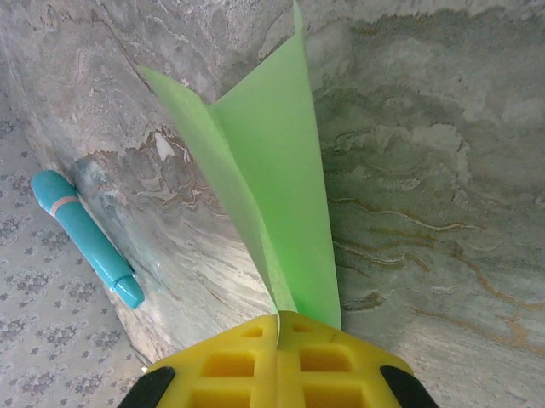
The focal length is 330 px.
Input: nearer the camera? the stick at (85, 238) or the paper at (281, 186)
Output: The paper
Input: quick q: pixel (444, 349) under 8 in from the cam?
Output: Yep
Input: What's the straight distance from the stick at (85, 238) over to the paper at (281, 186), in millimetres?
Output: 367 mm
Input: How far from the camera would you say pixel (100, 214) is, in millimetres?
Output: 414 mm
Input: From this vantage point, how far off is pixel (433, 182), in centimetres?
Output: 9.3 cm
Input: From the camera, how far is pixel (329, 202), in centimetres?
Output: 12.5 cm
